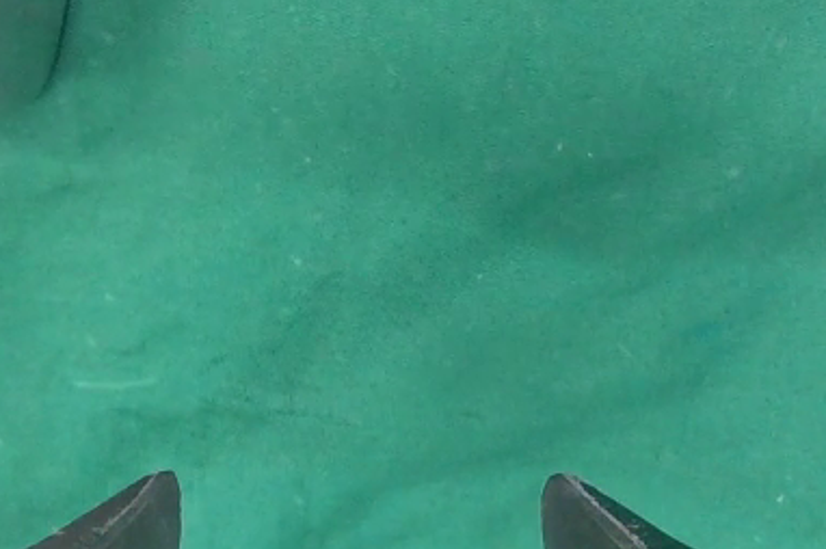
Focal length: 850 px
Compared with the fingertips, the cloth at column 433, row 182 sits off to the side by 0.7 inches right.
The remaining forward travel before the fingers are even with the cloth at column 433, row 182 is 3.4 inches.
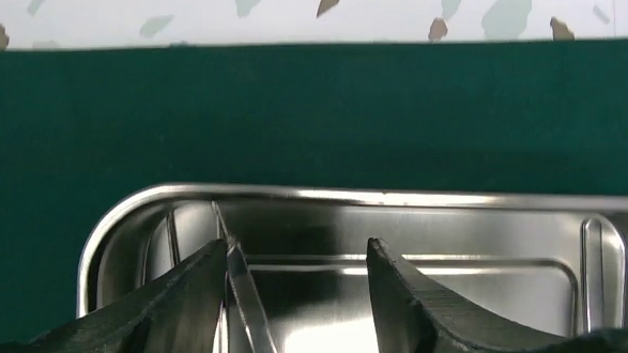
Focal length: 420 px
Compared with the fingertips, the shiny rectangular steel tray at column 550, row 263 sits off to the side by 4.6 inches right.
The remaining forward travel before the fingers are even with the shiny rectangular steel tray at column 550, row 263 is 0.7 inches.
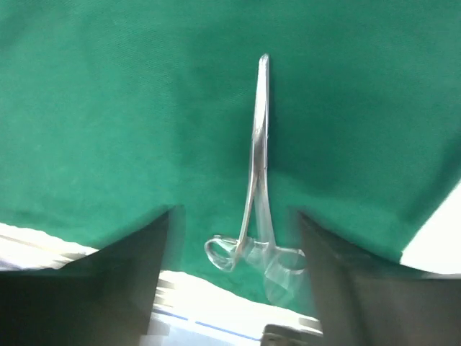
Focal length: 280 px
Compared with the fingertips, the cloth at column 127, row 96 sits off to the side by 2.2 inches left.
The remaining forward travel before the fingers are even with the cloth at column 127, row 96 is 1.8 inches.
